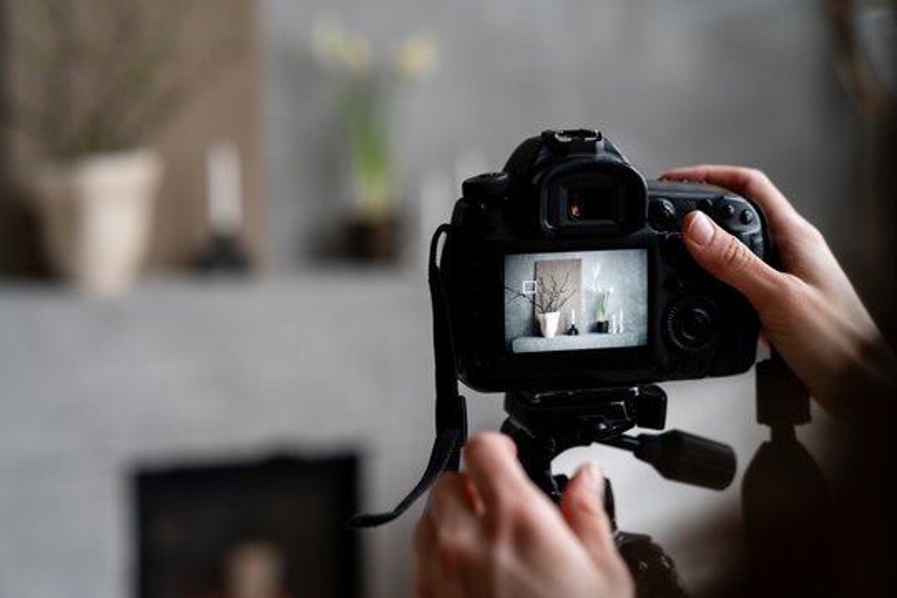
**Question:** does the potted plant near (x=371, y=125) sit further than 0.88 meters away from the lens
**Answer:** yes

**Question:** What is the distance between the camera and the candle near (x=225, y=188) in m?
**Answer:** ~1.91 meters

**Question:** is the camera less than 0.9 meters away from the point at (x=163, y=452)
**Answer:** no

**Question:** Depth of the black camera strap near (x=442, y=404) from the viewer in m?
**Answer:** ~0.79 meters

